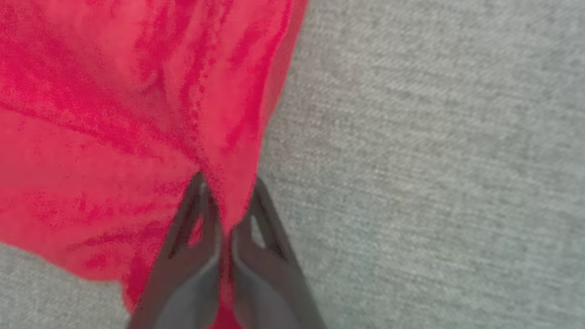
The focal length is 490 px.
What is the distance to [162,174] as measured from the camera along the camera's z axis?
10.8 cm

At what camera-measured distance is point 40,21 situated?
104 mm

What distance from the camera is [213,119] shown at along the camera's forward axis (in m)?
0.096

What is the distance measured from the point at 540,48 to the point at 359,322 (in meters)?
0.070

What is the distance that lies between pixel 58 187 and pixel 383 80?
3.13 inches

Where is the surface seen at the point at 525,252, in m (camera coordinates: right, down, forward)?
(0.047, 0.018, 0.111)

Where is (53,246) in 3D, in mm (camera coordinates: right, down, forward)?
(-58, 21, 113)

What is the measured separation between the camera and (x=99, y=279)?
11.4cm

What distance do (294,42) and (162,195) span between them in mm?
45

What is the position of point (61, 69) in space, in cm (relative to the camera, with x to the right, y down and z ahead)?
(-5.4, -2.2, 10.7)

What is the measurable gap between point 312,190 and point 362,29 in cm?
3.7

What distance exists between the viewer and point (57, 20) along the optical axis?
10.2 centimetres

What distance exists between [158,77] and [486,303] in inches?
3.32

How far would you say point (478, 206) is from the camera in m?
0.111

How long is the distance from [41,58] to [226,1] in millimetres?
48

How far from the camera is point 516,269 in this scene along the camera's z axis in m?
0.111

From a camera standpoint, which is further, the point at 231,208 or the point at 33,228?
the point at 33,228

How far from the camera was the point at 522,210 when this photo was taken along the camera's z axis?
0.363ft

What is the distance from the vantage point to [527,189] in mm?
110
